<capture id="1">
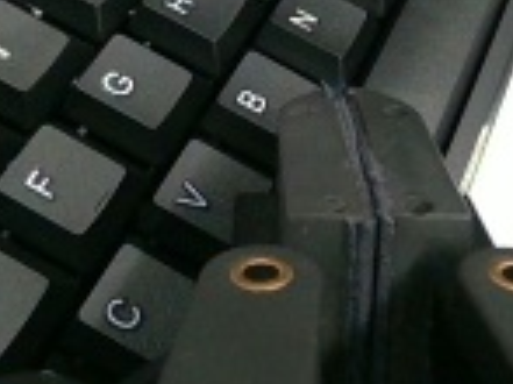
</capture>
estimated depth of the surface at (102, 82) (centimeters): 11.5
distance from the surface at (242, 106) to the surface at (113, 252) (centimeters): 3.0
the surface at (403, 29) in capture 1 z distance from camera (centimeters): 13.1
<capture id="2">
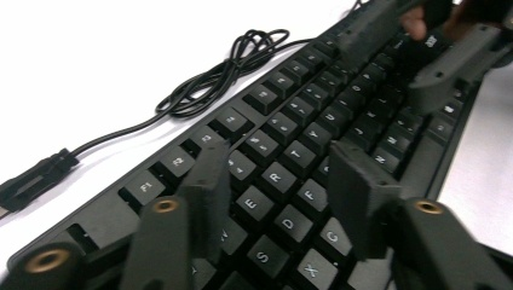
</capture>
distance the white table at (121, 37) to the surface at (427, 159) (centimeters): 23.9
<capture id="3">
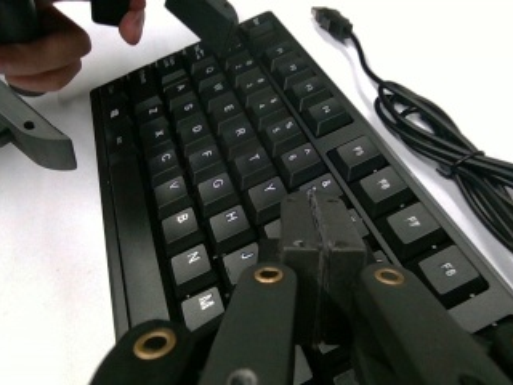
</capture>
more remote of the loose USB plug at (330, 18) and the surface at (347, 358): loose USB plug at (330, 18)
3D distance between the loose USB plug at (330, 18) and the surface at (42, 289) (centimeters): 22.4
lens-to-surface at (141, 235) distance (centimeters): 15.0
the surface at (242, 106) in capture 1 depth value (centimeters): 11.8
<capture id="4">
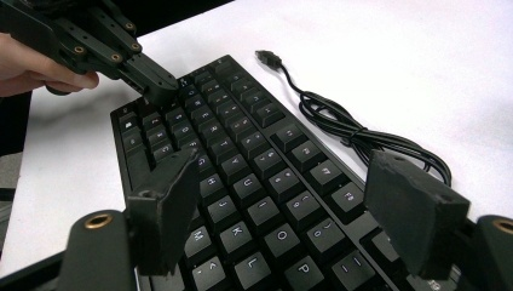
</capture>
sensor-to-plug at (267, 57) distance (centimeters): 26.8
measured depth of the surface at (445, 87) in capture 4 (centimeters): 20.4
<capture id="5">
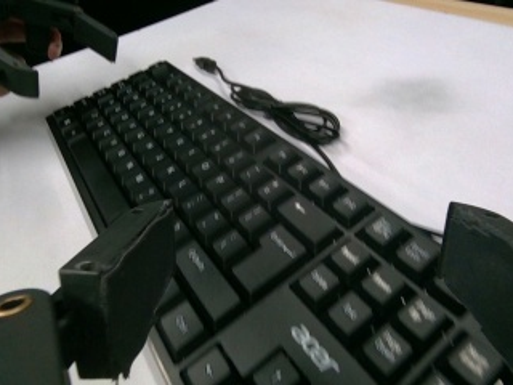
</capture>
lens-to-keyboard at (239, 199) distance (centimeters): 19.7
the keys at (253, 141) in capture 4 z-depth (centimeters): 17.6
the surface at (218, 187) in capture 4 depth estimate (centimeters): 15.8
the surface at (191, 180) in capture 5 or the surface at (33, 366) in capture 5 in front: surface at (33, 366) in capture 5
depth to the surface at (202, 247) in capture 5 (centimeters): 18.7
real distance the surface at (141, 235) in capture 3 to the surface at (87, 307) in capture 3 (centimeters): 4.1
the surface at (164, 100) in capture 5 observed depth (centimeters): 29.9
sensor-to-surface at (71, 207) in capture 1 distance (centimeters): 10.6
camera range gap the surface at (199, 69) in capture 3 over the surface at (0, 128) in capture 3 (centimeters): 8.3
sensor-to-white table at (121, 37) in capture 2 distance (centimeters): 21.1
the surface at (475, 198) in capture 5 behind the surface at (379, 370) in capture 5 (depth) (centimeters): 6.3
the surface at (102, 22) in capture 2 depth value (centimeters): 21.9
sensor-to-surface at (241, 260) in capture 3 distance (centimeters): 13.0
